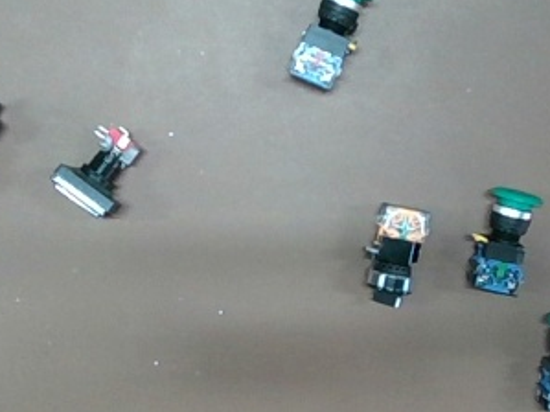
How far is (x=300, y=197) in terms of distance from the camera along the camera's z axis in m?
0.549

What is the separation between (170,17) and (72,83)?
0.089 metres

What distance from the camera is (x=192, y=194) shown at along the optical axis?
21.62 inches

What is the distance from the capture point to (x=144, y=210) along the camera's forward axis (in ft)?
1.806

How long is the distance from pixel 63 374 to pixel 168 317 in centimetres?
9.7

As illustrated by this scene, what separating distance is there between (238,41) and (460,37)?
167mm

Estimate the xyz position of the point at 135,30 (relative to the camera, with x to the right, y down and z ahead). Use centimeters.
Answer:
(-10.5, -13.2, 53.8)

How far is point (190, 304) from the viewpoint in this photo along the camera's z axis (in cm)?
55.7

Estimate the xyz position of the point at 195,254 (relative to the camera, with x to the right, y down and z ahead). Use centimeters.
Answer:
(-6.2, 3.8, 55.3)

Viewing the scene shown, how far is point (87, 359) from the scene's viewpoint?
1.844 feet

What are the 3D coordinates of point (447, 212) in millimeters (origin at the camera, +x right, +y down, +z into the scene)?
(133, 5, 549)

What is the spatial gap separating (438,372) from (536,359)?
78 mm

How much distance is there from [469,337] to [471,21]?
0.243 m

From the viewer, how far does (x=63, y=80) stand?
0.541 metres

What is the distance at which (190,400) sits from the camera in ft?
1.853

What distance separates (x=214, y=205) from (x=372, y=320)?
153mm

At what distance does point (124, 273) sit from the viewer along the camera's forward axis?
1.822 ft

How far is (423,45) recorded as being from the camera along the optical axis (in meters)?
0.538
